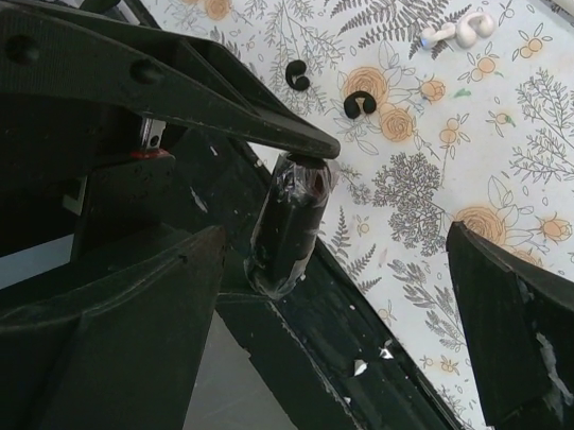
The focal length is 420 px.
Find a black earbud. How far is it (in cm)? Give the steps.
Location: (352, 108)
Edge pixels: (344, 109), (374, 99)
Size in the image = √((374 - 344)² + (109 - 99)²) = 32 px
Physical size ≈ 2.6 cm
Distance = focal length × physical size / size in the image = 420 × 2.6 / 32 = 34.1 cm
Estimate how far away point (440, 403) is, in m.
0.336
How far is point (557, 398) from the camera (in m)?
0.076
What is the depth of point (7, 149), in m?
0.130
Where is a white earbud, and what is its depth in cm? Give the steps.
Location: (477, 23)
Edge pixels: (456, 37), (491, 17)
Size in the image = √((491 - 456)² + (37 - 17)²) = 40 px
Physical size ≈ 2.9 cm
Distance = focal length × physical size / size in the image = 420 × 2.9 / 40 = 30.4 cm
